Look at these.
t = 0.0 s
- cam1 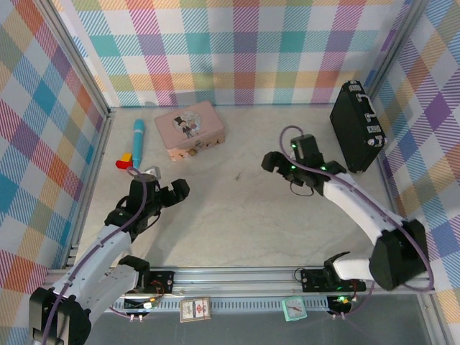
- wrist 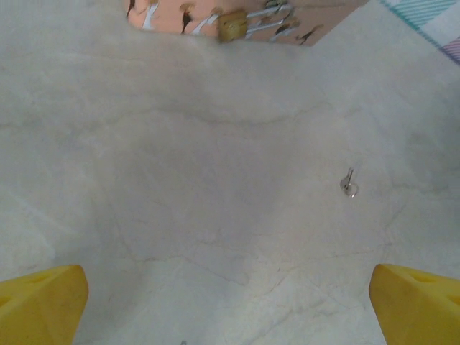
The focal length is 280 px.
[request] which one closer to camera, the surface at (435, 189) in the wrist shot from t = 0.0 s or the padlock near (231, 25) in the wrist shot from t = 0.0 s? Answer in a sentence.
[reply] Pretty sure it's the padlock near (231, 25) in the wrist shot from t = 0.0 s.
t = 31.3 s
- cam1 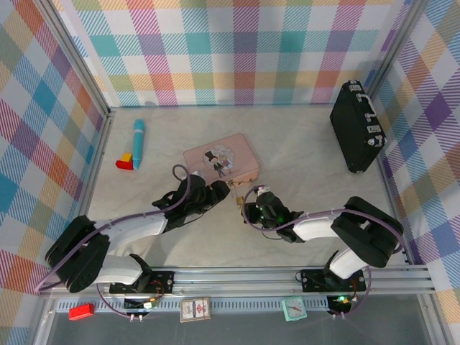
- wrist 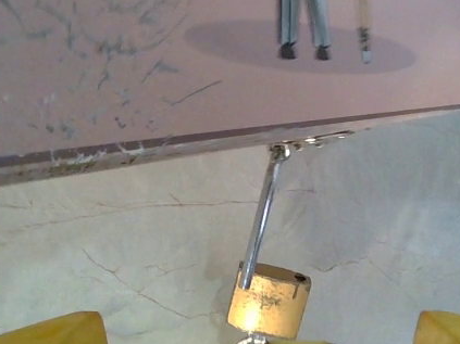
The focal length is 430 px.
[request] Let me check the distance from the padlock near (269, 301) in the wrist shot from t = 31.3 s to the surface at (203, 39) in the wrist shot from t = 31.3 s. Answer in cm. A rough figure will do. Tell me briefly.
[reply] Roughly 12 cm.
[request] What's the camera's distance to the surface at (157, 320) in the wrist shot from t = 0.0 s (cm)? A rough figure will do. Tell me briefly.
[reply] Approximately 19 cm.
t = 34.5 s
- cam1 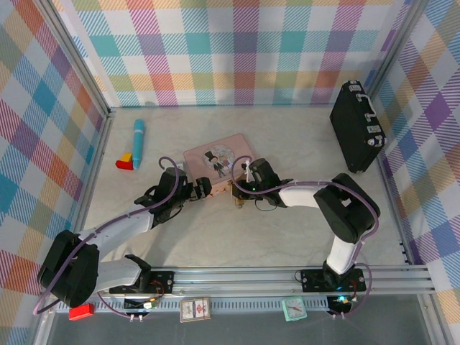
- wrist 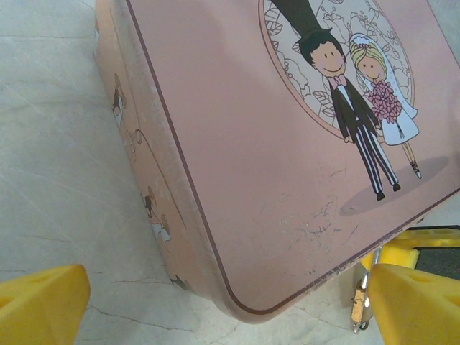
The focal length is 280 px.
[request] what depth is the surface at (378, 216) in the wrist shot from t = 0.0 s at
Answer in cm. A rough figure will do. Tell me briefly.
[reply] Depth: 34 cm.
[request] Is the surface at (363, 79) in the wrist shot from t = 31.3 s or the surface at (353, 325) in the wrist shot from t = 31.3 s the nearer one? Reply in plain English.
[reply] The surface at (363, 79) in the wrist shot from t = 31.3 s, by the look of it.
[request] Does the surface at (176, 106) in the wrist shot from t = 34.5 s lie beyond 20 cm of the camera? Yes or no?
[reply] No.
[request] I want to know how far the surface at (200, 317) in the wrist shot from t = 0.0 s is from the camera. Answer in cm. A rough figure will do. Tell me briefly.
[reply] It's about 21 cm away.
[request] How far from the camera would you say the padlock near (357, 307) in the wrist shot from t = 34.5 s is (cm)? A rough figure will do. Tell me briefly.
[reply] Roughly 22 cm from the viewpoint.
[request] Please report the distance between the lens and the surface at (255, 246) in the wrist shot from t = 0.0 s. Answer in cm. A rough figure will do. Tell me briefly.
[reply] Depth: 24 cm.
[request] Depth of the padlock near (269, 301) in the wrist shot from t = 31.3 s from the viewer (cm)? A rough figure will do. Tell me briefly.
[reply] Approximately 17 cm.
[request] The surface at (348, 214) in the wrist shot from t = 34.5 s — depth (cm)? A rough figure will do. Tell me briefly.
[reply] Looks like 13 cm.
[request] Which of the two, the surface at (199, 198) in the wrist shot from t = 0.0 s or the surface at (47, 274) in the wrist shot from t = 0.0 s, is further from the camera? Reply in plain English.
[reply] Looks like the surface at (199, 198) in the wrist shot from t = 0.0 s.
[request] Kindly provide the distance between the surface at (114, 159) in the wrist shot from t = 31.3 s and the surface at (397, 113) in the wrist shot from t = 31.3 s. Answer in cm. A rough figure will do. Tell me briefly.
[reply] About 10 cm apart.
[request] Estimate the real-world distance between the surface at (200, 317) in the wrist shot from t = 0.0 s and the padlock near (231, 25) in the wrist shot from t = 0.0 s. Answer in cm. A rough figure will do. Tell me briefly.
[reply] Around 24 cm, point to point.
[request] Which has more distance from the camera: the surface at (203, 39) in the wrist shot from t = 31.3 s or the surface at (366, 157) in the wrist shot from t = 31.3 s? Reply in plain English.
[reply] The surface at (366, 157) in the wrist shot from t = 31.3 s, I'd say.
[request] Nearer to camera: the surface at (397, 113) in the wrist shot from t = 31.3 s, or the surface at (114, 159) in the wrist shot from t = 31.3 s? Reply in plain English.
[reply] The surface at (114, 159) in the wrist shot from t = 31.3 s, it seems.
